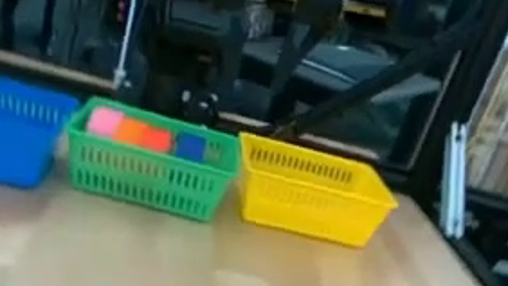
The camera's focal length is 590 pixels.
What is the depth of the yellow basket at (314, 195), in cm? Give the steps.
Physical size ≈ 14.5 cm
Edges: (241, 175), (387, 213)
Apparent size = sqrt((387 - 241)^2 + (213 - 175)^2) = 151 px
Depth = focal length * physical size / apparent size = 590 * 14.5 / 151 = 56.7 cm
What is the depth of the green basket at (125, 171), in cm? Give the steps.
Physical size ≈ 14.0 cm
Edges: (69, 137), (231, 180)
Apparent size = sqrt((231 - 69)^2 + (180 - 137)^2) = 168 px
Depth = focal length * physical size / apparent size = 590 * 14.0 / 168 = 49.2 cm
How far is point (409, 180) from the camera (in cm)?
79.4
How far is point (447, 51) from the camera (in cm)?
71.2
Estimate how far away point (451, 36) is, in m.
0.71
